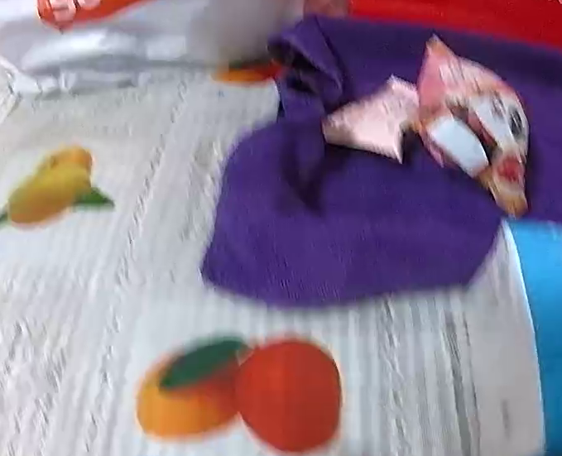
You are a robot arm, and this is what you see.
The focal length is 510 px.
How far back from the lens is point x=377, y=374? [centimeters]

19.4

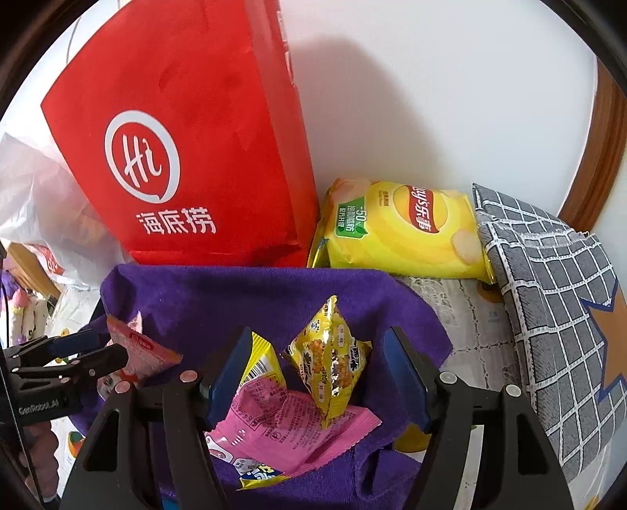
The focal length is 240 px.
How far back from the lens is point x=348, y=392? [centimeters]

12.0

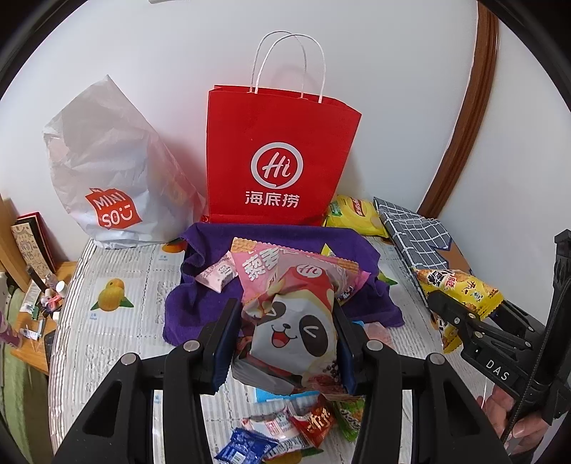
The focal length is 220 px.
How far back from the lens is point x=226, y=275? [centimeters]

33.1

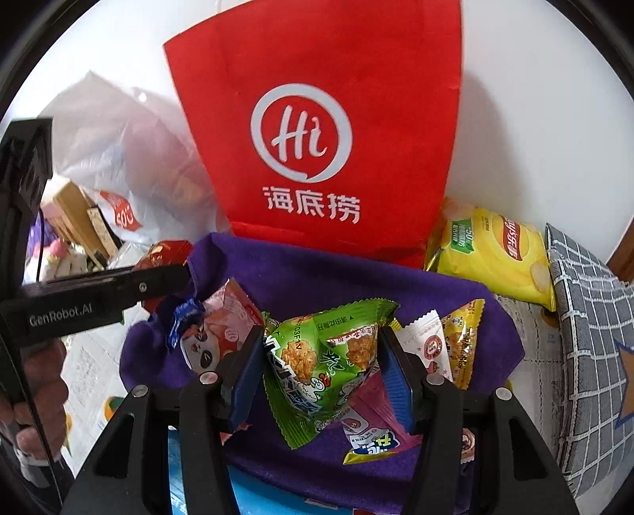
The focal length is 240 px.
How far back from the lens is point x=522, y=365? [centimeters]

17.0

